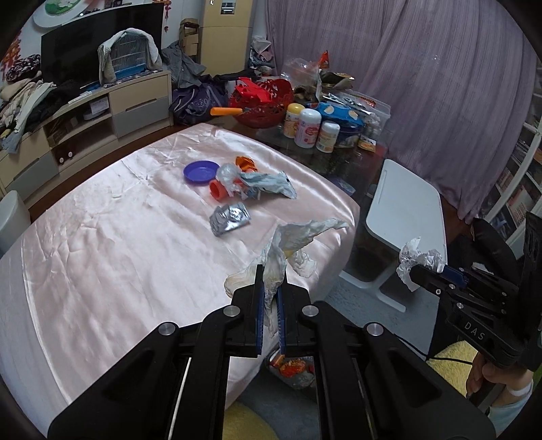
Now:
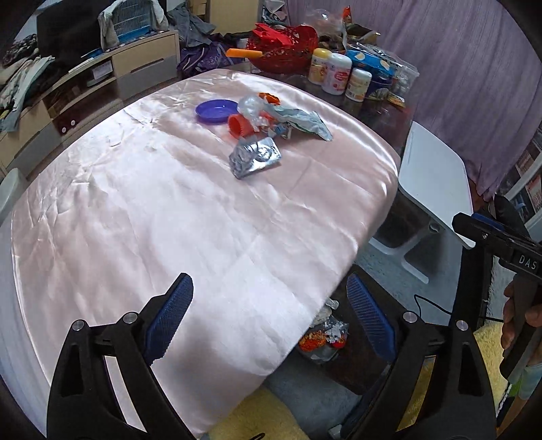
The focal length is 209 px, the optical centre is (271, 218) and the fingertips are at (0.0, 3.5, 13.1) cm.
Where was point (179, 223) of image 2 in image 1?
[172, 270]
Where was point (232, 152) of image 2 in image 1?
[211, 214]
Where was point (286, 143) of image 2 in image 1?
[256, 203]
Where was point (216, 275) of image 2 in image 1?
[200, 308]
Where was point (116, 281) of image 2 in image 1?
[124, 311]
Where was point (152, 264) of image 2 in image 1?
[153, 300]
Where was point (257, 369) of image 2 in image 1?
[231, 377]
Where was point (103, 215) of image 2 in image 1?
[111, 259]
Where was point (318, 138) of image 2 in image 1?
[284, 197]
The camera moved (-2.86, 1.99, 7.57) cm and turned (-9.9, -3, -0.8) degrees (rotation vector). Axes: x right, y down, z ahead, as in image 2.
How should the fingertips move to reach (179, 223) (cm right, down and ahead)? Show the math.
In image 1: (172, 270)
Lens distortion: too large to triangulate
Depth ≈ 20.8 cm
Right of the camera ≈ -9.9 cm
Down from the camera ≈ 0.6 cm
From the fingertips = (right, down, depth) − fingertips = (-9.9, 0.6, 20.8) − (0.0, 3.5, 13.1) = (-9.9, -2.9, 7.7) cm
Would closing now pinch that exact spot? no
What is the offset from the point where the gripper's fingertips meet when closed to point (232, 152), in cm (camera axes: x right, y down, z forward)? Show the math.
In image 1: (211, 214)
Lens distortion: too large to triangulate
Depth ≈ 25.4 cm
Right of the camera ≈ -5.0 cm
Down from the camera ≈ -8.4 cm
From the fingertips = (right, down, depth) − fingertips = (-5.0, -8.4, 25.4) − (0.0, 3.5, 13.1) = (-5.0, -11.9, 12.3) cm
Would closing now pinch that exact spot? no
